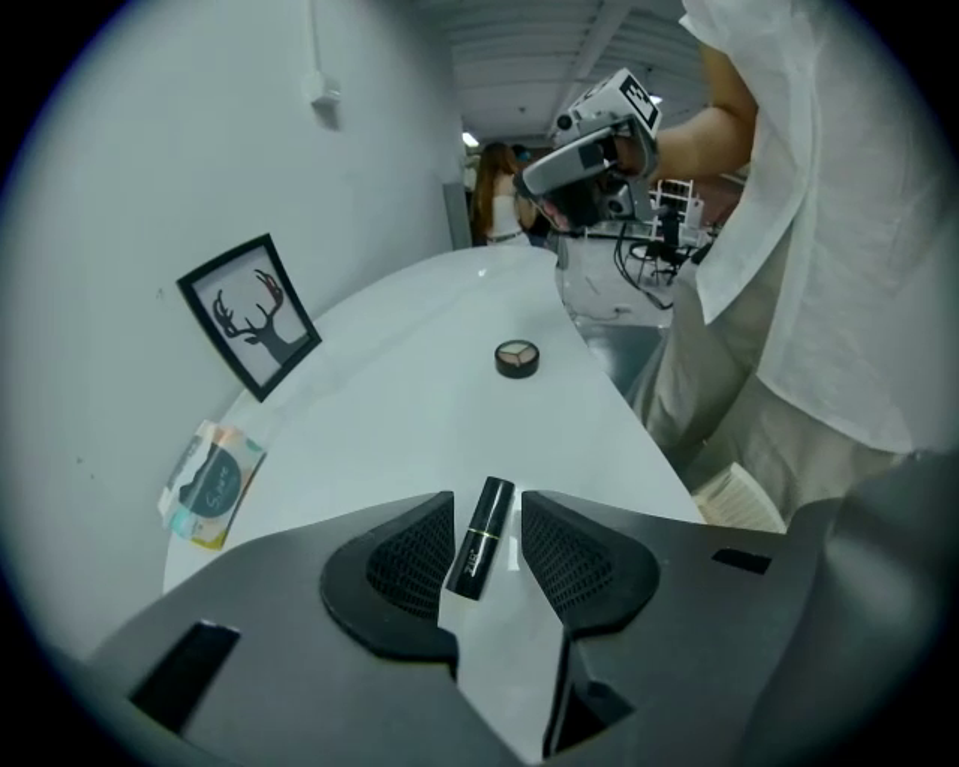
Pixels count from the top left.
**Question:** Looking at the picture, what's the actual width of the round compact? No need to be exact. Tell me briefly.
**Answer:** I'd put it at 5 centimetres.

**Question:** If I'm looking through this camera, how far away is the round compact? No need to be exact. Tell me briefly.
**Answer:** Somewhere near 24 centimetres.

